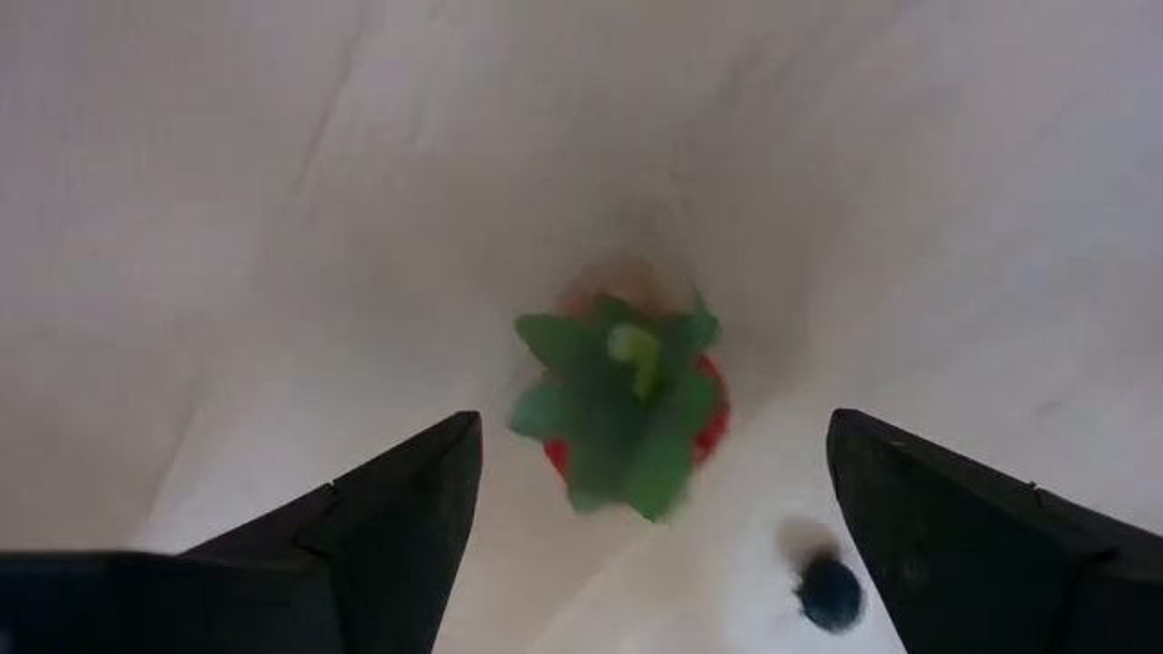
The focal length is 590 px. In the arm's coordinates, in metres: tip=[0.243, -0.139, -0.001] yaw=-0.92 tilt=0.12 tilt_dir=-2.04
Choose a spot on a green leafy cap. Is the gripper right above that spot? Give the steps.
Green leafy cap: pixel (624, 393)
Going straight down, the gripper lands at: (635, 409)
Gap right in the image ≈ -0.004 m
Gap up in the image ≈ 0.010 m
Image right, in the arm's axes = (cos(yaw), sin(yaw)) = (cos(-0.92), sin(-0.92)) = (0.606, -0.796)
Image up, in the arm's axes = (-sin(yaw), cos(yaw)) = (0.796, 0.606)
Move = gap right · image right + gap up · image up = -0.004 · (0.606, -0.796) + 0.010 · (0.796, 0.606) = (0.006, 0.009) m
New position = tip + move = (0.243, -0.139) + (0.006, 0.009) = (0.249, -0.130) m
Distance to move = √(0.006² + 0.009²) = 0.011 m
Lined up (within 0.02 m)? 0.011 < 0.02, so yes
